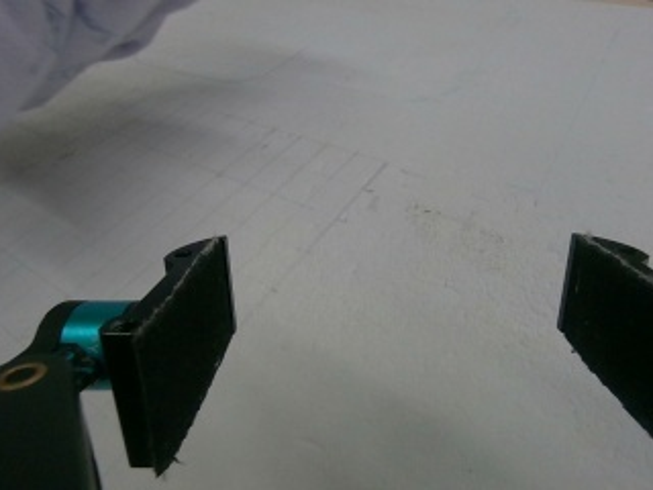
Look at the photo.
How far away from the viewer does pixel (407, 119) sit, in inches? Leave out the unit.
10.2
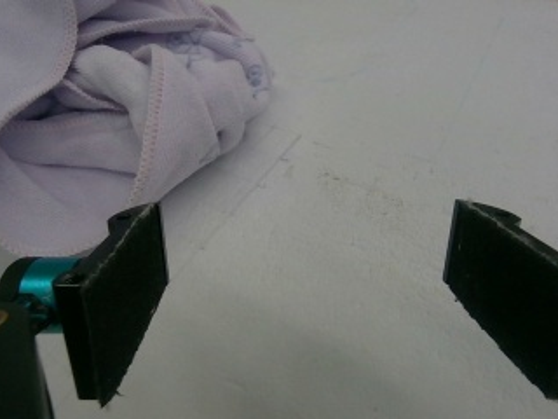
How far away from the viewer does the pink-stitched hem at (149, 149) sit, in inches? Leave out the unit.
6.4
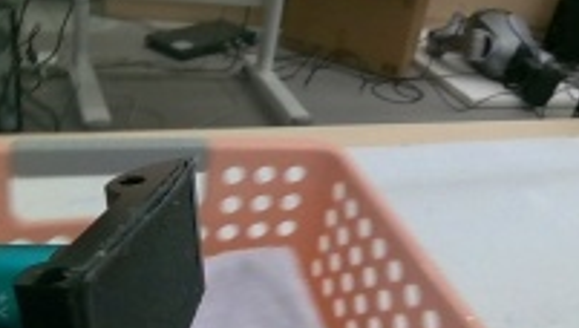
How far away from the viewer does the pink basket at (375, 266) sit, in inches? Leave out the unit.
10.5
